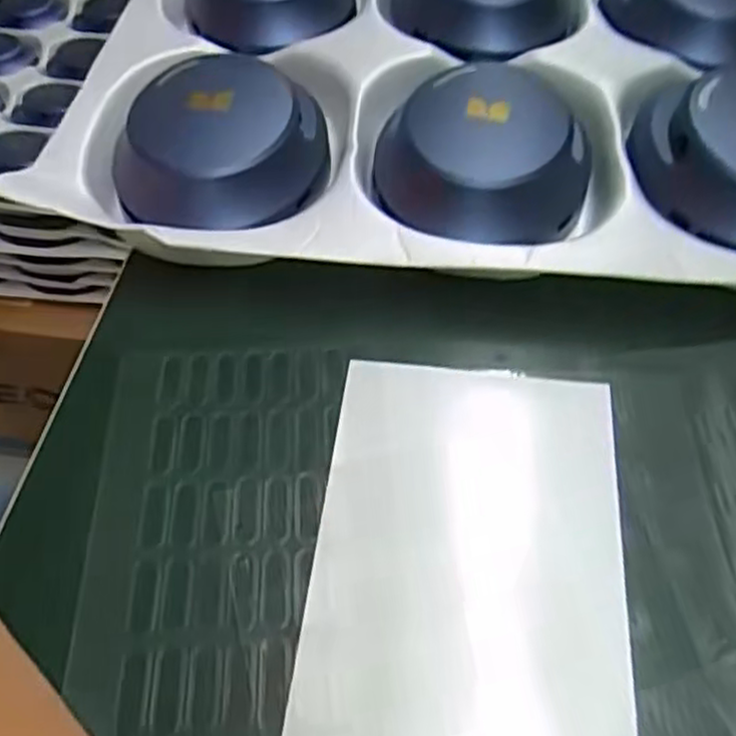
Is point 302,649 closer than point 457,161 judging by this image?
Yes

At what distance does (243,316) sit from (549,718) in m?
0.144

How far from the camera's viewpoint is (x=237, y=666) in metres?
0.177

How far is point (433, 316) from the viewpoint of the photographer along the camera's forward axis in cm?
23.4

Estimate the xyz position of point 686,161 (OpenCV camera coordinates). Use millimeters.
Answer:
(109, -70, 254)

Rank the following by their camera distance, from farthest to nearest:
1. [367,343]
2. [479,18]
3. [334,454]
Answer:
[479,18], [367,343], [334,454]

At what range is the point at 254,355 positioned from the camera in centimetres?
23.5

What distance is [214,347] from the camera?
0.237m

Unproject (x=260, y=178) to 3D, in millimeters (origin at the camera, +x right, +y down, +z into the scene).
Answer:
(-37, -64, 253)

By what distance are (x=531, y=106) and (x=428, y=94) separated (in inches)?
1.46

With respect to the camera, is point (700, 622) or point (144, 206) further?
point (144, 206)

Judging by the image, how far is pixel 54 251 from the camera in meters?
0.789

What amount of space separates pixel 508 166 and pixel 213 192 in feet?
0.320

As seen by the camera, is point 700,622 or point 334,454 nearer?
point 700,622

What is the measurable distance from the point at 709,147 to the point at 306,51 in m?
0.161

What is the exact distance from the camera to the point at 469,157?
0.248 meters

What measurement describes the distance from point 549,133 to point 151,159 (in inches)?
5.27

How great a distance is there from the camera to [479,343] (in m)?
0.230

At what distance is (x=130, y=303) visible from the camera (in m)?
0.250

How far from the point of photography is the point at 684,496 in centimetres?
20.8

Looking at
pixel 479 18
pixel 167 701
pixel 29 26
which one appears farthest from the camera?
pixel 29 26

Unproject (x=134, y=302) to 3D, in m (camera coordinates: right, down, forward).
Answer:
(-0.078, -0.022, 0.250)

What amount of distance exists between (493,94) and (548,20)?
8.4 cm
